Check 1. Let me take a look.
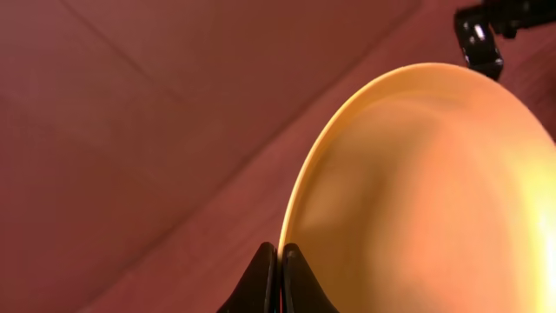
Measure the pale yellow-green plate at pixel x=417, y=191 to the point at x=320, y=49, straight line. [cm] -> About 46 centimetres
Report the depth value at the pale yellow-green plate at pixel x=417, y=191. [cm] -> About 12 centimetres
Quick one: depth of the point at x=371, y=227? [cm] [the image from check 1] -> About 11 centimetres
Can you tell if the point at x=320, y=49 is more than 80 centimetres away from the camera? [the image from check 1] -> No
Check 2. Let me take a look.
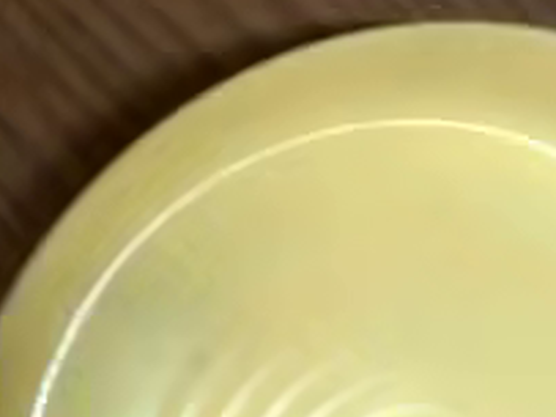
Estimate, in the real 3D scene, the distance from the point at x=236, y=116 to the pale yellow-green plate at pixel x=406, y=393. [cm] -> About 6 centimetres
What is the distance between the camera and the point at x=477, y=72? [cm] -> About 17 centimetres
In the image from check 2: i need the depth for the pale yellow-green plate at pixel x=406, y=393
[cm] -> About 17 centimetres
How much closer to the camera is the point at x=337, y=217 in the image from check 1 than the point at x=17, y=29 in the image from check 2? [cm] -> 5 centimetres
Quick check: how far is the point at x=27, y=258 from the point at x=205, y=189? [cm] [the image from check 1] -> About 35 centimetres
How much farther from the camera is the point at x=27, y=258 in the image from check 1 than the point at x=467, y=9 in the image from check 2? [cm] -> 35 centimetres
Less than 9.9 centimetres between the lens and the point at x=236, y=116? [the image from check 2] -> No
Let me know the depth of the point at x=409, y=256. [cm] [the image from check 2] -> About 17 centimetres
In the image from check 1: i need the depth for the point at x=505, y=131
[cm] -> About 12 centimetres
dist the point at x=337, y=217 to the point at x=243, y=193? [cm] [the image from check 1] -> About 45 centimetres
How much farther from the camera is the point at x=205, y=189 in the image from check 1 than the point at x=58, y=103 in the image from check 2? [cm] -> 44 centimetres
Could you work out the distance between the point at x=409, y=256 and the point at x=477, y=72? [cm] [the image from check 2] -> About 3 centimetres
